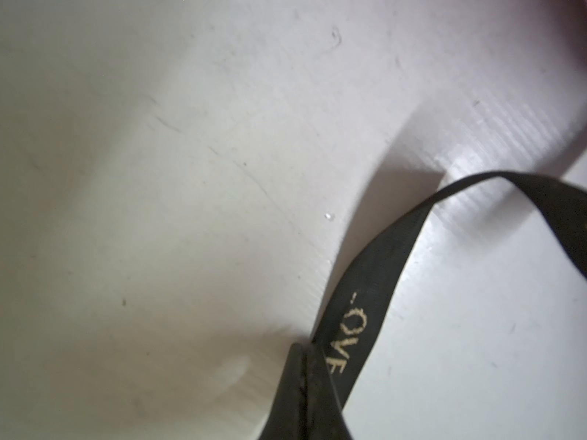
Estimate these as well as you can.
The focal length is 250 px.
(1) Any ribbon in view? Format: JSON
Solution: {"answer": true}
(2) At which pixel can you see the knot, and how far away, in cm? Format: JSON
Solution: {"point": null, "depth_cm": null}
